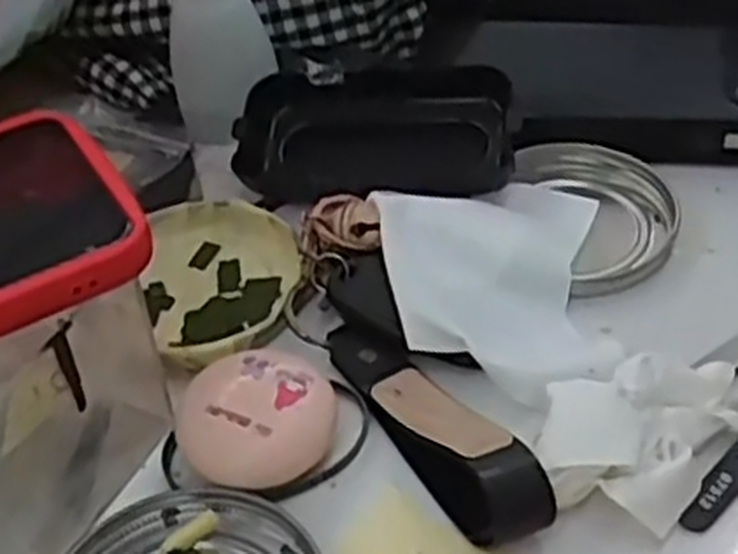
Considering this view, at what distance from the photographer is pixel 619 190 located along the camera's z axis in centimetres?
41.1

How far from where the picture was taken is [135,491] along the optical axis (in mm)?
322

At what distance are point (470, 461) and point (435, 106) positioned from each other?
17.6 centimetres

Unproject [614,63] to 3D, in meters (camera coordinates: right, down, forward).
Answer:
(0.100, -0.087, 0.417)

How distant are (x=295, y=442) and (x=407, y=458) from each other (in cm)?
3.7

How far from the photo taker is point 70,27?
0.470 meters

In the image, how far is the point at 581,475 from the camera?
11.57 inches

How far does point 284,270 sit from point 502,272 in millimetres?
81

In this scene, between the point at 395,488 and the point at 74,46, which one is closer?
the point at 395,488

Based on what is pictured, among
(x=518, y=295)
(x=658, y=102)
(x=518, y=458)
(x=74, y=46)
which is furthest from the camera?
(x=74, y=46)

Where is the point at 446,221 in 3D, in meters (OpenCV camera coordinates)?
(0.028, -0.020, 0.372)

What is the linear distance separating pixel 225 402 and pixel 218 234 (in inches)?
4.19

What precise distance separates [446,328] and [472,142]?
10.7cm

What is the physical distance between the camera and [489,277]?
35.8 centimetres

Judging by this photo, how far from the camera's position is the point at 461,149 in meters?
0.410

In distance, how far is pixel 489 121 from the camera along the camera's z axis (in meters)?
0.406

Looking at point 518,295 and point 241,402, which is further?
point 518,295

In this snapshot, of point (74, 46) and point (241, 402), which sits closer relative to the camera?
point (241, 402)

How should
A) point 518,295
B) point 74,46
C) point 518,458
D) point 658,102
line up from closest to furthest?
point 518,458, point 518,295, point 658,102, point 74,46

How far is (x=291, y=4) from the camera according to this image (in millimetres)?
434

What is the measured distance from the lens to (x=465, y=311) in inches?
13.30

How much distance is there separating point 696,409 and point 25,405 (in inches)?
7.66

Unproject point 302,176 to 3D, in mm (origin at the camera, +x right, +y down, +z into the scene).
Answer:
(-27, -41, 418)
